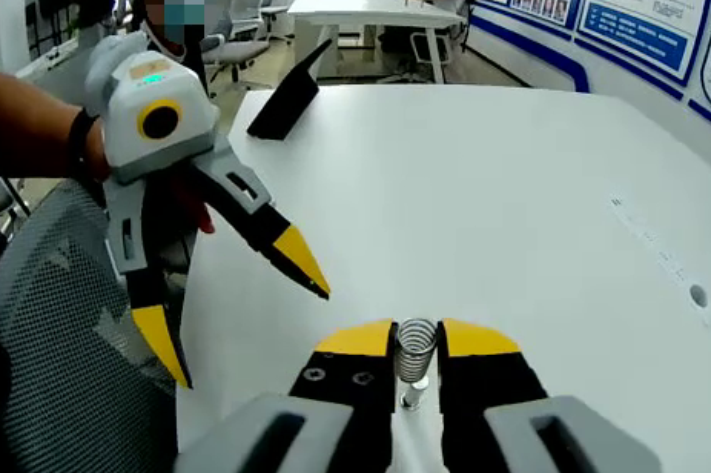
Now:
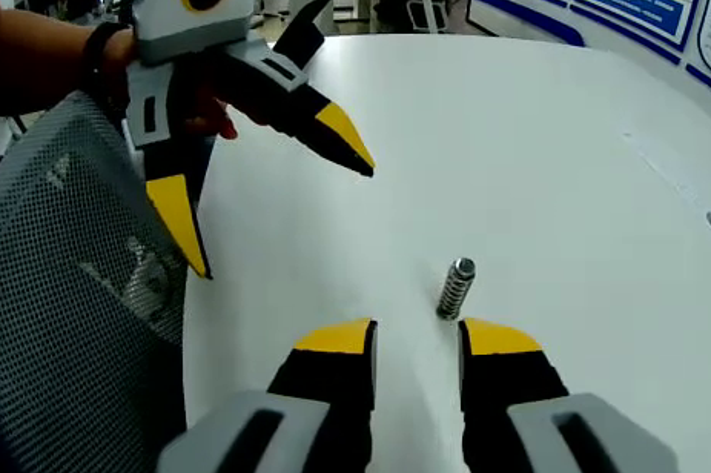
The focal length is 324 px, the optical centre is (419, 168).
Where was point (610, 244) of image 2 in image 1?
[579, 335]
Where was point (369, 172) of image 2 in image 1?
[325, 295]
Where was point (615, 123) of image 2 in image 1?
[606, 188]
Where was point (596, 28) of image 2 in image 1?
[600, 63]
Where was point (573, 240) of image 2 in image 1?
[541, 332]
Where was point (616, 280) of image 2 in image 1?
[579, 372]
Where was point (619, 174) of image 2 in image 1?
[603, 252]
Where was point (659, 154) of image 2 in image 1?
[649, 221]
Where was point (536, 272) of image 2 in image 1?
hidden
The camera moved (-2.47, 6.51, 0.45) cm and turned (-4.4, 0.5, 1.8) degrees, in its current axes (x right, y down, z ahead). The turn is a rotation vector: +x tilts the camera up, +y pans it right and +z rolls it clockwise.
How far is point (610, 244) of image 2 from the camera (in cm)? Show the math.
In image 1: (579, 335)
Lens distortion: too large to triangulate
Depth by eye ≈ 26.9 cm
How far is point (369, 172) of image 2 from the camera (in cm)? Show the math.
In image 1: (325, 295)
Lens distortion: too large to triangulate
Depth by eye ≈ 18.3 cm
